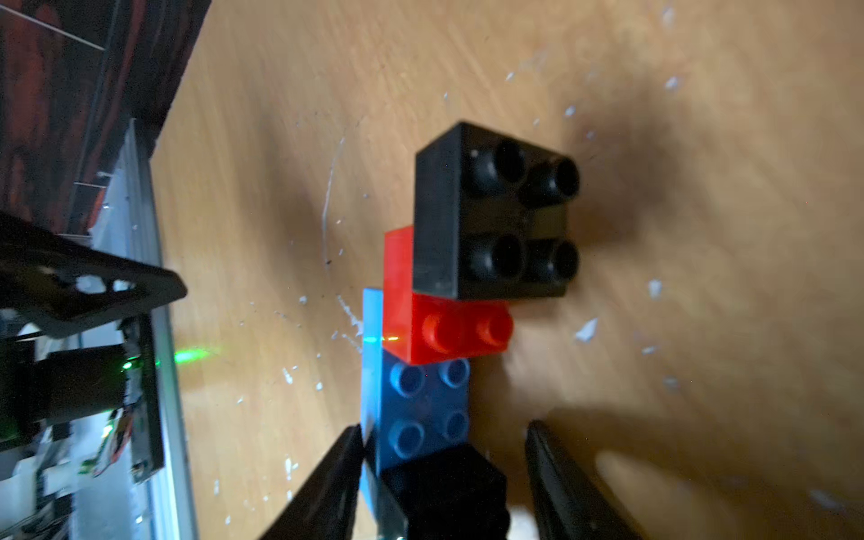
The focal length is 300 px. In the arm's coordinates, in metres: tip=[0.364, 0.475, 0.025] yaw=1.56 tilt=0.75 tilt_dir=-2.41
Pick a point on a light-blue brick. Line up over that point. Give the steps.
Light-blue brick: pixel (421, 402)
Where the gripper would land: (437, 440)
Error right in the picture ≈ 0.001 m
Error up in the picture ≈ 0.014 m
Picture right, in the arm's axes = (cos(yaw), sin(yaw)) = (cos(1.56), sin(1.56)) = (0.011, 1.000)
Picture up, in the arm's axes = (-sin(yaw), cos(yaw)) = (-1.000, 0.011)
Move = error right · picture right + error up · picture up = 0.001 · (0.011, 1.000) + 0.014 · (-1.000, 0.011) = (-0.014, 0.001) m
New position = tip + move = (0.364, 0.475) + (-0.014, 0.001) = (0.350, 0.476) m
Length of the move = √((-0.014)² + 0.001²) = 0.014 m
Lined up to begin with (within 0.02 m)? 0.014 < 0.02, so yes
